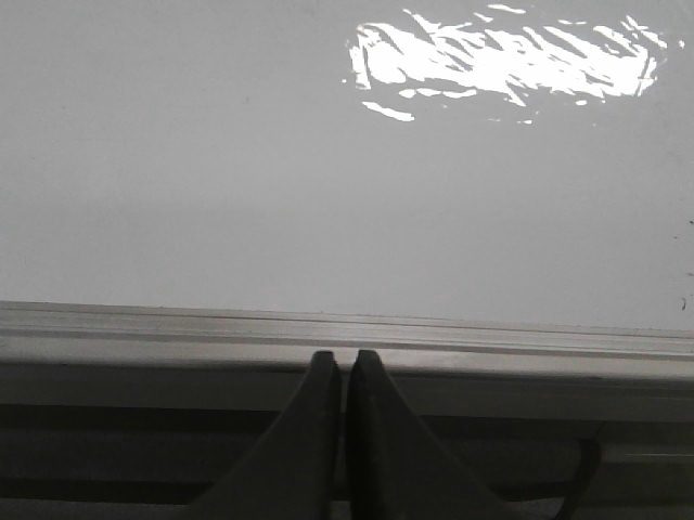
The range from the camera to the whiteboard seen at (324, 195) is 0.184 m.
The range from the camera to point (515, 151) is 0.193 m.
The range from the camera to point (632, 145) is 0.197 m.
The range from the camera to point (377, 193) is 0.186 m.
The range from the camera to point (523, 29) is 0.199 m.
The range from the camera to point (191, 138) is 0.184 m.
